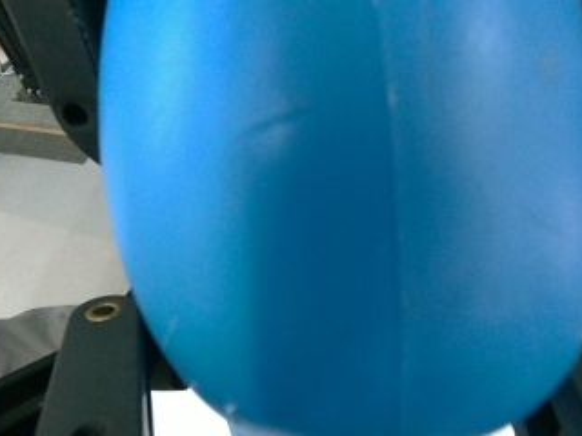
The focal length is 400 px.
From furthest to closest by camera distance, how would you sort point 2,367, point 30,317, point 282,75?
1. point 30,317
2. point 2,367
3. point 282,75

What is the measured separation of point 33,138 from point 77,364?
155.5cm

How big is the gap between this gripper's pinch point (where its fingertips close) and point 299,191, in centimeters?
6.4

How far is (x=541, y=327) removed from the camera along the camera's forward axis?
0.199ft

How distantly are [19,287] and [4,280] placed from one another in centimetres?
5.2

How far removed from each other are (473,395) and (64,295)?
3.806 ft

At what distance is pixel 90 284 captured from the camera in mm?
1038

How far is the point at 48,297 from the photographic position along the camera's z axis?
1016mm

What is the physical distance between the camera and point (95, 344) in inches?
2.87

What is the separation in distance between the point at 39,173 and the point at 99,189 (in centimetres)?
22.9

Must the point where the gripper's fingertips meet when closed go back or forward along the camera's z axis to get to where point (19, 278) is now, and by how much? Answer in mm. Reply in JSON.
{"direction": "forward", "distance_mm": 929}

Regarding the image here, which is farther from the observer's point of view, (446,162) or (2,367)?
(2,367)

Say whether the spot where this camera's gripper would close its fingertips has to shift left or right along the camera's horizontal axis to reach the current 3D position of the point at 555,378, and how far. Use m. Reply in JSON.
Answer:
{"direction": "right", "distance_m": 0.039}

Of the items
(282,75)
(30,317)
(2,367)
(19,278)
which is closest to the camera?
(282,75)

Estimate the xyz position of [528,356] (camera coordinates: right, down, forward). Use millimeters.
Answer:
(36, 21, 62)

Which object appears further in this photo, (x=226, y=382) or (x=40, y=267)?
(x=40, y=267)

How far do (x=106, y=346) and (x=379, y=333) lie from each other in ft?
0.166

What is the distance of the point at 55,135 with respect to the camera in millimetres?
1337

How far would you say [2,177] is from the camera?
1.240m

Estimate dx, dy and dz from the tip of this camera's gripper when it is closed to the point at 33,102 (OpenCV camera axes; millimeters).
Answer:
(-943, -428, 1280)

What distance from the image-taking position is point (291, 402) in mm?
59

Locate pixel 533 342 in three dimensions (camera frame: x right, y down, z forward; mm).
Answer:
(37, 19, 61)

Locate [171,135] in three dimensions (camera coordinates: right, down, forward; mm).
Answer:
(-16, -11, 52)

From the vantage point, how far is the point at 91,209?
3.854ft

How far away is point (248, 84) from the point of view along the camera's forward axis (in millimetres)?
49

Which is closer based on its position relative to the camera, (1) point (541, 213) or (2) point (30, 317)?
(1) point (541, 213)

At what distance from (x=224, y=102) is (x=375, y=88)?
0.019 meters
